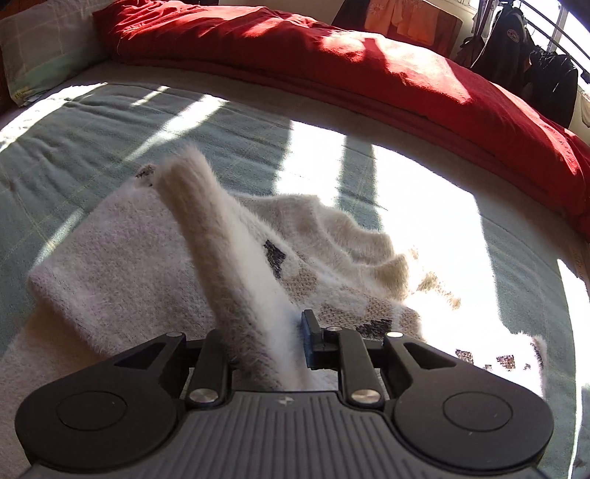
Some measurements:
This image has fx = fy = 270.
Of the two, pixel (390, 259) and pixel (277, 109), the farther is pixel (277, 109).
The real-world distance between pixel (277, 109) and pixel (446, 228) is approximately 0.34 meters.
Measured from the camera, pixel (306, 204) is 0.27 meters away.
